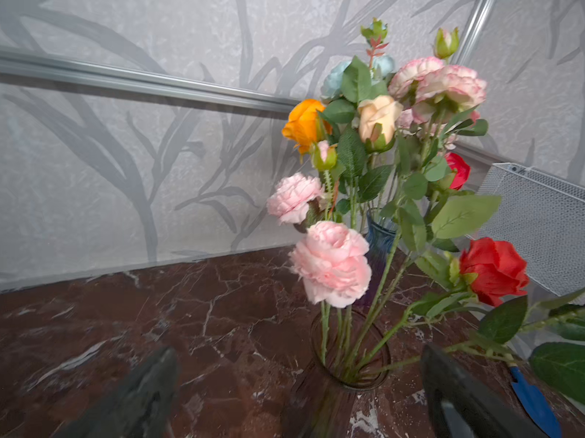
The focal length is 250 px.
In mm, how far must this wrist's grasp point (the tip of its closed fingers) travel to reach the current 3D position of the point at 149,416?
51

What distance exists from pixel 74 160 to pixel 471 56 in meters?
1.003

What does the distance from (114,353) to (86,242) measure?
0.251 m

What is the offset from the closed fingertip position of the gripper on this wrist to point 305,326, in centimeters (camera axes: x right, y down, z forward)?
(2.8, 17.5, 45.7)

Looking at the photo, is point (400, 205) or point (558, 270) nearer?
point (400, 205)

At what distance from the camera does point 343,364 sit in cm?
31.3

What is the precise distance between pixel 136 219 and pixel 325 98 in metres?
0.497

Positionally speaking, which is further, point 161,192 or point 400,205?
point 161,192

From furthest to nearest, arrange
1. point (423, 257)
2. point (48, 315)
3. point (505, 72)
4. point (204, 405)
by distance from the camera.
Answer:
1. point (505, 72)
2. point (48, 315)
3. point (204, 405)
4. point (423, 257)

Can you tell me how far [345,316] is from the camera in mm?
321

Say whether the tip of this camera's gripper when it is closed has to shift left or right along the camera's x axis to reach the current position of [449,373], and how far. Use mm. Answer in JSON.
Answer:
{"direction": "right", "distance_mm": 47}

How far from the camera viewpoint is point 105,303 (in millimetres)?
507

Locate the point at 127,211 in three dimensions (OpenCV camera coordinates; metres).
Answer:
(-0.367, -0.016, 0.557)

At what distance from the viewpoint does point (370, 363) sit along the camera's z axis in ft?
0.967

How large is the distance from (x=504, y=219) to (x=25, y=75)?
1023 millimetres

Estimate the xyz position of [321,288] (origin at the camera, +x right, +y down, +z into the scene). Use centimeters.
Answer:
(2.7, 5.9, 22.4)

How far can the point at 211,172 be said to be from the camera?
1.948 ft

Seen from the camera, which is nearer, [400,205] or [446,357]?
[446,357]

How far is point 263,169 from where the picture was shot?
0.651 meters

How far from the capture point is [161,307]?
1.710ft

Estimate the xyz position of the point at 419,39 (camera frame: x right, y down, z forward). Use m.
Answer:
(0.335, -0.443, 0.638)

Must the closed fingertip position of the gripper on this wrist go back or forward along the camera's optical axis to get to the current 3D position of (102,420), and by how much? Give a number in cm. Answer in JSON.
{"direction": "back", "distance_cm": 3.1}

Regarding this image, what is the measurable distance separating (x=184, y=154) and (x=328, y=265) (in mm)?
464

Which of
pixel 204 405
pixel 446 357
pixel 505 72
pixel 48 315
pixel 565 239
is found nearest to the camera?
pixel 446 357

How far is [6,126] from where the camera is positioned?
409 millimetres

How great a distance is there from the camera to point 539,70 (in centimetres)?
56.7

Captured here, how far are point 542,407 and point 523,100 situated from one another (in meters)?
0.649
